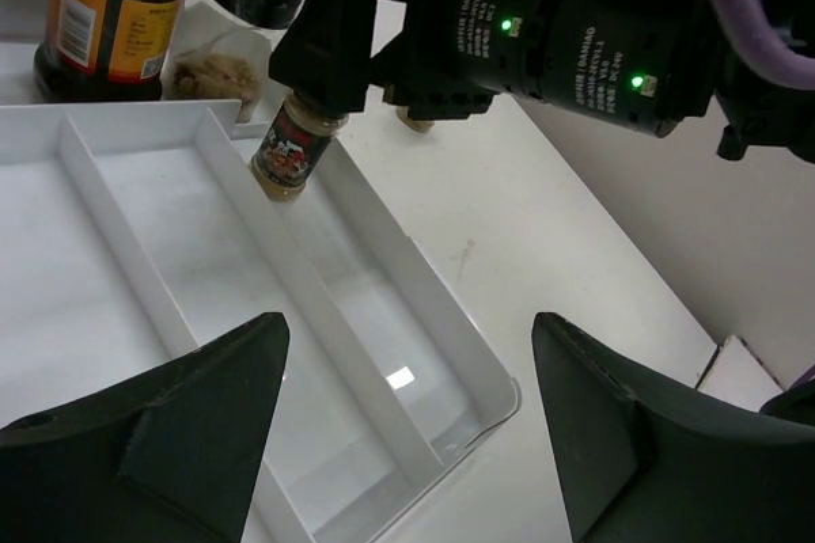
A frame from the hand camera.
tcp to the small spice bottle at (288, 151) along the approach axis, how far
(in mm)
183 mm

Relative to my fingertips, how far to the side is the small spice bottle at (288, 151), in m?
0.08 m to the left

